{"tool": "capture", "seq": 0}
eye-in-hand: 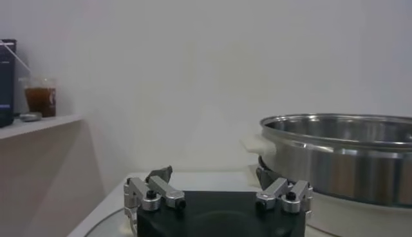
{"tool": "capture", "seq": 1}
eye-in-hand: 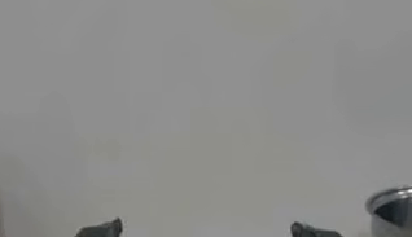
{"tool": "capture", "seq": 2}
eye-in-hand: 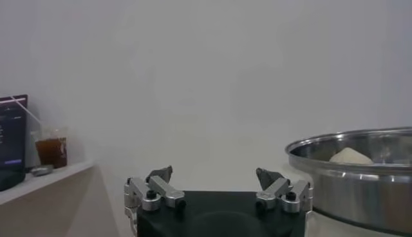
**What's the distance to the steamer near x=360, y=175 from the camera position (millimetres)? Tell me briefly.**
About 241 mm.

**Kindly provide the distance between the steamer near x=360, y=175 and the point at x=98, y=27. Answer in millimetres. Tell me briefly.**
About 772 mm.

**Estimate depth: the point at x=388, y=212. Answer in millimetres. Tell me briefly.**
Approximately 227 mm.

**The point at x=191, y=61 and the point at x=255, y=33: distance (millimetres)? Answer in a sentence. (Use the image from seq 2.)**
My estimate is 215 mm.

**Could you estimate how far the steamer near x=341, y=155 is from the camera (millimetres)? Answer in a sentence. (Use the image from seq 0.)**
It's roughly 257 mm from the lens.

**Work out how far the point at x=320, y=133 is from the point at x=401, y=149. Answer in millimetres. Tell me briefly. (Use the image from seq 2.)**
Roughly 248 mm in a straight line.

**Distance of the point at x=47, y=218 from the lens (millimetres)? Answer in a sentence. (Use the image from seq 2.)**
I'd say 718 mm.

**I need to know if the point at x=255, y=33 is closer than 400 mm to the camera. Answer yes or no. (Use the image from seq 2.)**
no

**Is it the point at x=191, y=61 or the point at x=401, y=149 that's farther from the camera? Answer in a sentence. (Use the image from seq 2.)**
The farther one is the point at x=191, y=61.

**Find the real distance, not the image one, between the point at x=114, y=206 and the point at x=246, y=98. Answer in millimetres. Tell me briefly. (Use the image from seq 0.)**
approx 489 mm

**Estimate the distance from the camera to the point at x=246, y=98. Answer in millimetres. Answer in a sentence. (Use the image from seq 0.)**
Its depth is about 685 mm.

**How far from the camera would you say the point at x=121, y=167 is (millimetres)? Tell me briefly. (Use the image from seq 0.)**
746 mm or so.

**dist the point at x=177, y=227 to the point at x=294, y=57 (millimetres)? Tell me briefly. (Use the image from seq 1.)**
330 mm

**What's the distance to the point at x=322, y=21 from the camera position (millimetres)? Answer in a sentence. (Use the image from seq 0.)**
It's 640 mm away.

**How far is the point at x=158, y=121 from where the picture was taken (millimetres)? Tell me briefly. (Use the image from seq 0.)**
Roughly 710 mm.

